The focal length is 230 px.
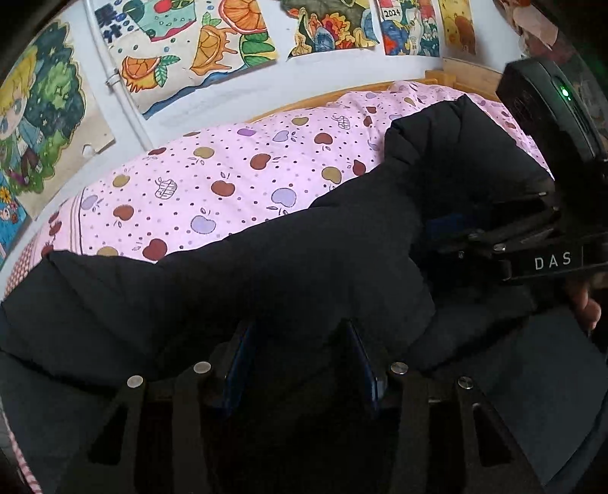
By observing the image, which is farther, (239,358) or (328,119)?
(328,119)

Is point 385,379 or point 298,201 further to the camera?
point 298,201

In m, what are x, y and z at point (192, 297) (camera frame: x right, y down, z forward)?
(-0.056, 0.018, 0.112)

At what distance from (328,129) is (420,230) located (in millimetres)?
134

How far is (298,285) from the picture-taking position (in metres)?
0.115

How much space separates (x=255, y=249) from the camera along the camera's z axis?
125mm

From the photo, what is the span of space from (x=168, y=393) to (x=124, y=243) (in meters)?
0.117

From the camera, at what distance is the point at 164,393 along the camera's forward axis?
0.063 meters

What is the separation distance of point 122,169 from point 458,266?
28.7 centimetres

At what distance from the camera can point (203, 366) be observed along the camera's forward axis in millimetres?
75

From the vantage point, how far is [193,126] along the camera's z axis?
323 millimetres

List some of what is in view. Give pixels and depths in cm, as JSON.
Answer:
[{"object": "apple-print bedsheet", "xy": [227, 178], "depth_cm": 16.5}]

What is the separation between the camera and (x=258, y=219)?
0.147 meters

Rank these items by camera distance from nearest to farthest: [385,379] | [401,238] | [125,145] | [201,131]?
[385,379] < [401,238] < [201,131] < [125,145]

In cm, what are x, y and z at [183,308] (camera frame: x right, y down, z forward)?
(-6.1, 2.3, 10.9)

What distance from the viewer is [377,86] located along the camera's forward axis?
36.8 cm

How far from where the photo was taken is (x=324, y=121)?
0.694 ft
